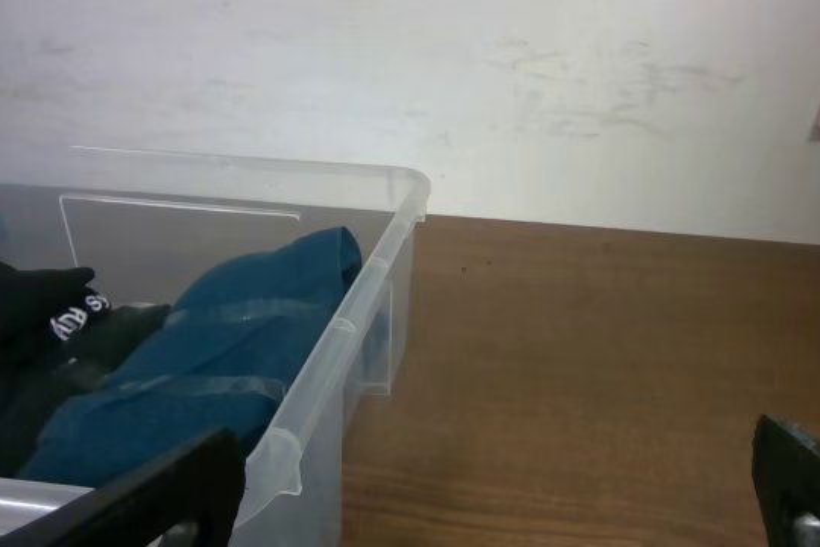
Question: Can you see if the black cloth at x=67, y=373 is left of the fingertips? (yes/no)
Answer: yes

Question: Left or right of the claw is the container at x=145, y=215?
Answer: left

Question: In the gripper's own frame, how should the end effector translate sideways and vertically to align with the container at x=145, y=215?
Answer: left 0.258 metres; down 0.046 metres

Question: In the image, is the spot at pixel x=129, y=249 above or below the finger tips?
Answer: above

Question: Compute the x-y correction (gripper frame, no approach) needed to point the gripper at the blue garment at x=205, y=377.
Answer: left 0.140 metres; down 0.083 metres

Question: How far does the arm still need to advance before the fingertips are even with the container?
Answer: 0.287 metres

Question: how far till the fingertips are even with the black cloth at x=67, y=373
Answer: 0.161 metres

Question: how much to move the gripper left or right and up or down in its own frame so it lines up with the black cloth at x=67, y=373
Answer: left 0.240 metres; down 0.101 metres

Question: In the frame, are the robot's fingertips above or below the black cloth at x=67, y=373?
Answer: below

